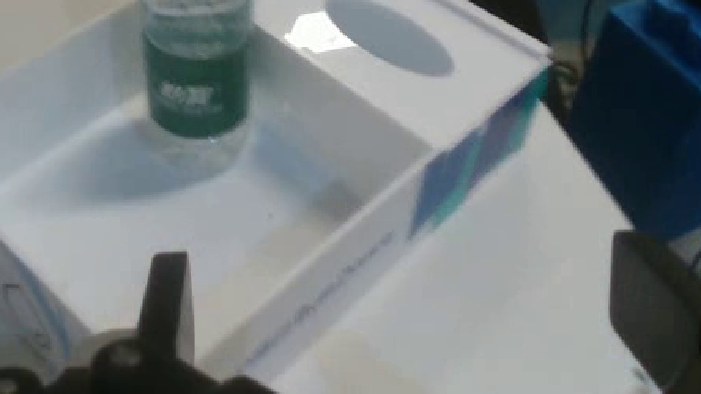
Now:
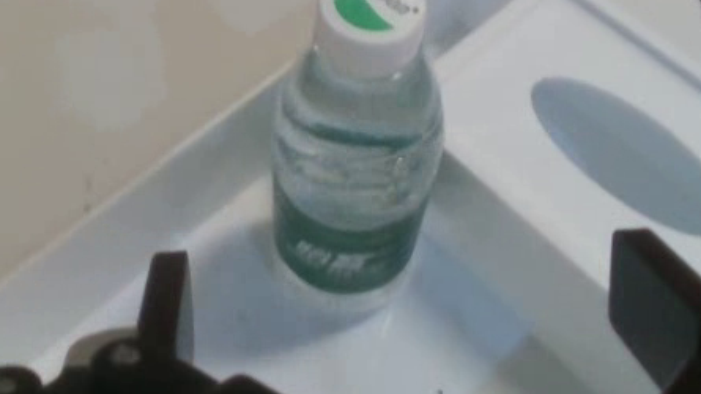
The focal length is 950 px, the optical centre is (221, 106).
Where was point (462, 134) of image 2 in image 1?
[276, 23]
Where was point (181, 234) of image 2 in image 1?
[79, 123]
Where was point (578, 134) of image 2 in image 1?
[357, 27]
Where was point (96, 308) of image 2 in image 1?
[13, 172]
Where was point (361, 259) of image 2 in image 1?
[206, 92]
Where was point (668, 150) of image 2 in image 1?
[416, 32]
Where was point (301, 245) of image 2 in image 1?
[164, 87]
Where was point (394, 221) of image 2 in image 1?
[226, 51]
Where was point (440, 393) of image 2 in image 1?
[271, 216]
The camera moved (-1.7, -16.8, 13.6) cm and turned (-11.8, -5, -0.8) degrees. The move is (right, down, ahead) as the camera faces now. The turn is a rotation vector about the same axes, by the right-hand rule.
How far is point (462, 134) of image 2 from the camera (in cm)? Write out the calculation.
In image 1: (276, 23)
Lens distortion: small
Corrected for the turn = (276, 23) rotated by (11.8, 5, 0.8) degrees = (367, -181)
Disparity in y = -181 - 134 = -315 px
Pixels from centre = -181 - 106 = -287 px
Depth = (focal length · move down - pixels from centre · move ahead) / disparity = (950 · (-16.8) - (-287) · 13.6) / (-315) = (-15960 - (-3903.2)) / (-315) = -12056.8 / (-315) = 38.3 cm
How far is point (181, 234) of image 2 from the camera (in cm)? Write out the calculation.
In image 1: (79, 123)
Lens distortion: small
Corrected for the turn = (79, 123) rotated by (11.8, 5, 0.8) degrees = (163, -76)
Disparity in y = -76 - 234 = -310 px
Pixels from centre = -76 - 106 = -182 px
Depth = (focal length · move down - pixels from centre · move ahead) / disparity = (950 · (-16.8) - (-182) · 13.6) / (-310) = (-15960 - (-2475.2)) / (-310) = -13484.8 / (-310) = 43.5 cm
